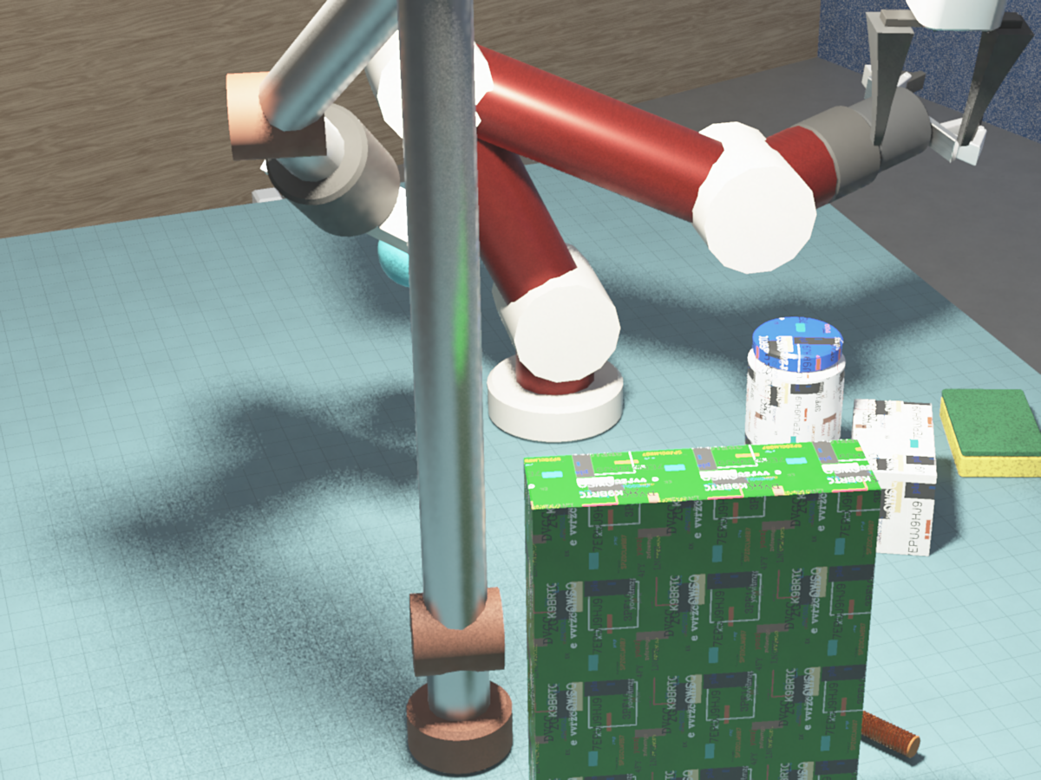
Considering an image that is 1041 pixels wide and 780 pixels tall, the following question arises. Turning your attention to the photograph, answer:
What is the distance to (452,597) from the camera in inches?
48.91

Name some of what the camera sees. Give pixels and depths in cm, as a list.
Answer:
- sponge (991, 432): 163.1 cm

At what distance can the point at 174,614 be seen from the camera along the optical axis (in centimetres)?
146.3

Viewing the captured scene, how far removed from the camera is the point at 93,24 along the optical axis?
13.479 feet

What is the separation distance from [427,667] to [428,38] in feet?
1.37

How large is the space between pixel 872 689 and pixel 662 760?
0.808ft

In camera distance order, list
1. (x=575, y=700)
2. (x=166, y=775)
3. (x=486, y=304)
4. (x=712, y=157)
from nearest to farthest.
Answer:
1. (x=575, y=700)
2. (x=166, y=775)
3. (x=712, y=157)
4. (x=486, y=304)

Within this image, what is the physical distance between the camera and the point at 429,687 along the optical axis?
1.29 meters

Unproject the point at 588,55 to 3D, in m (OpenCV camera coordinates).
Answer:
(0.168, -0.826, 4.883)

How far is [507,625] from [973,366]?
1.897 feet

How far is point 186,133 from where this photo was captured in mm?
4330

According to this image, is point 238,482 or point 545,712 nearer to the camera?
point 545,712

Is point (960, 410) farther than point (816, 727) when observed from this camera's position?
Yes

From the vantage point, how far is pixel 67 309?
1923 millimetres

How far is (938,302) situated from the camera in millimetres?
1910

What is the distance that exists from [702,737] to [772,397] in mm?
407

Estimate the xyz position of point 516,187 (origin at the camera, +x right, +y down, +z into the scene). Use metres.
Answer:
(-0.003, -0.163, 1.590)

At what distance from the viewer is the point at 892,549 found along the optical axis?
1.52 metres
